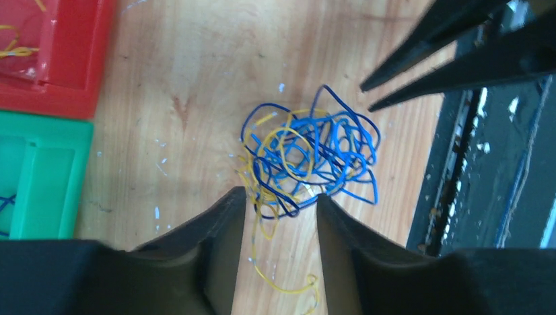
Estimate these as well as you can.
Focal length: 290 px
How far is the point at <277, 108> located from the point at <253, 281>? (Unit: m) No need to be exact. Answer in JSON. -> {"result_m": 0.14}
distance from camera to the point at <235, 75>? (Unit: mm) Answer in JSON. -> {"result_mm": 200}
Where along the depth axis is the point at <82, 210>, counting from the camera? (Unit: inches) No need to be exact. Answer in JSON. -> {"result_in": 8}
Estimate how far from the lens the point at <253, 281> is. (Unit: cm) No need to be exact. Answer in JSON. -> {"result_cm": 23}
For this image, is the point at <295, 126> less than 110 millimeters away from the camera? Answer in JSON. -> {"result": false}
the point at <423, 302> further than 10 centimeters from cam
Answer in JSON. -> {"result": false}
